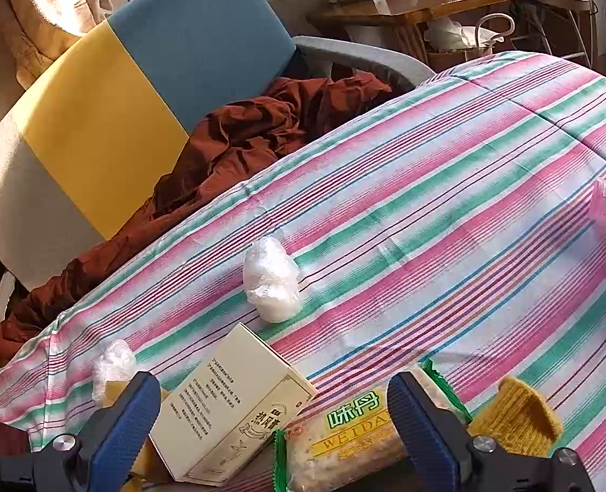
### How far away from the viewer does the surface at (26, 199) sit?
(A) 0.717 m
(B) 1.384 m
A

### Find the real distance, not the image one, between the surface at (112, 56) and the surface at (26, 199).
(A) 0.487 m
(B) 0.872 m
A

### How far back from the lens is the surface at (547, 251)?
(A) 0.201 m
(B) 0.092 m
A

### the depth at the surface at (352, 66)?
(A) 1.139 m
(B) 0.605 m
B

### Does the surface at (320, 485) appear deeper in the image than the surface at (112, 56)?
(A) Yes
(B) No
B

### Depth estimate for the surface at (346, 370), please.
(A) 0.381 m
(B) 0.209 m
B

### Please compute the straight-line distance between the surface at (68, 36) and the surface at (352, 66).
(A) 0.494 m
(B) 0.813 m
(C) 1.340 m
B

